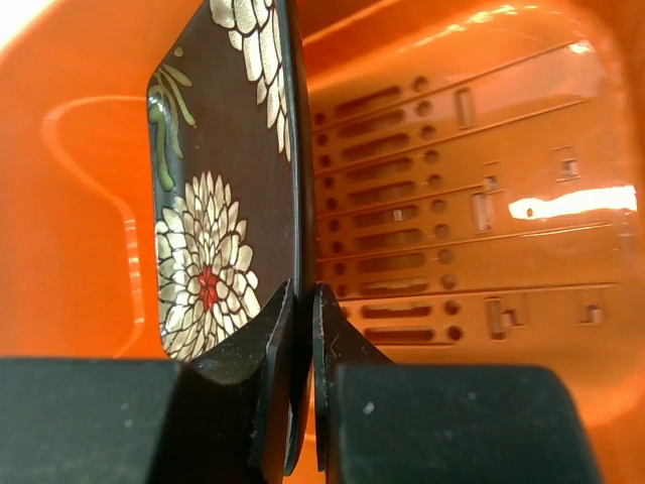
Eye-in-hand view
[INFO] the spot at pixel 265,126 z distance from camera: 7 in
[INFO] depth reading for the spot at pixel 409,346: 10 in
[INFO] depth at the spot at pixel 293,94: 5 in
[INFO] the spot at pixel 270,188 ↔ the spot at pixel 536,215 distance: 6 in
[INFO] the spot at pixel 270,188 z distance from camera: 7 in
